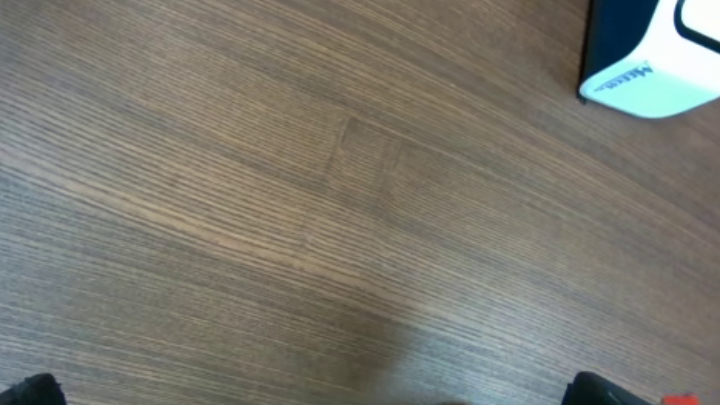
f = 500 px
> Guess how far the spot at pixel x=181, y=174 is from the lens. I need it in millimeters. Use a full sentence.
The range from the camera to the spot at pixel x=181, y=174 is 252 millimeters.
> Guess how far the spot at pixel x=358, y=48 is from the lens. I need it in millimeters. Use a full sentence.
The range from the camera to the spot at pixel x=358, y=48 is 300 millimeters.
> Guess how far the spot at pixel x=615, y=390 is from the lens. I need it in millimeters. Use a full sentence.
The range from the camera to the spot at pixel x=615, y=390 is 85 millimeters.
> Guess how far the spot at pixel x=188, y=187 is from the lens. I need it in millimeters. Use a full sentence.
The range from the camera to the spot at pixel x=188, y=187 is 253 millimeters.
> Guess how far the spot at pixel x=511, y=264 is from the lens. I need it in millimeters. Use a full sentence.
The range from the camera to the spot at pixel x=511, y=264 is 336 millimeters.
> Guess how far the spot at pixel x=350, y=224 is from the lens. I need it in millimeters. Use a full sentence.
The range from the camera to the spot at pixel x=350, y=224 is 290 millimeters.
